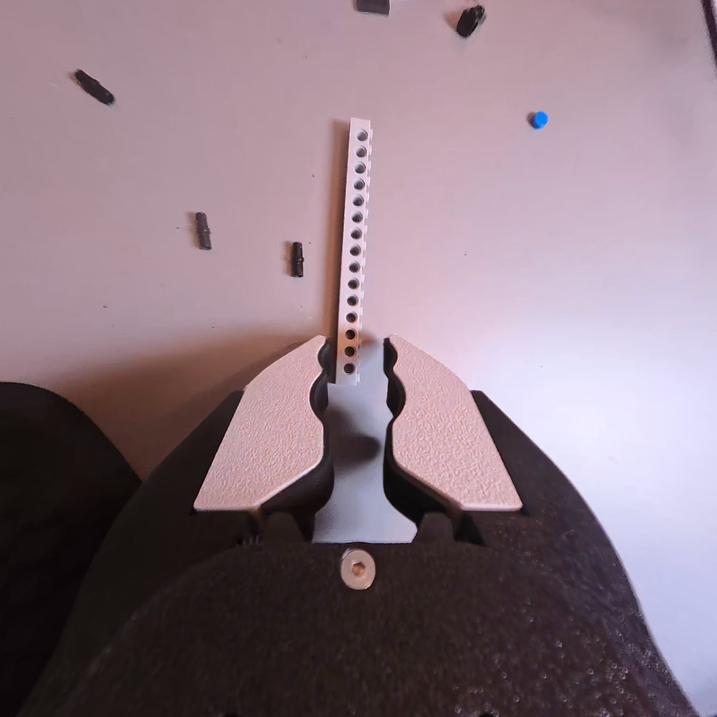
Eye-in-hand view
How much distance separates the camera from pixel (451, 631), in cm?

About 4.3 cm.

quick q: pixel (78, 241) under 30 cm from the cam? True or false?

true

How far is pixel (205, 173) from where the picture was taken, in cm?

Approximately 14.3 cm.

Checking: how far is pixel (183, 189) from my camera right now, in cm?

Its depth is about 14.2 cm.

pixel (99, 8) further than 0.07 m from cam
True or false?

true

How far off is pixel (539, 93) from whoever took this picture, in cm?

About 16.6 cm from the camera.

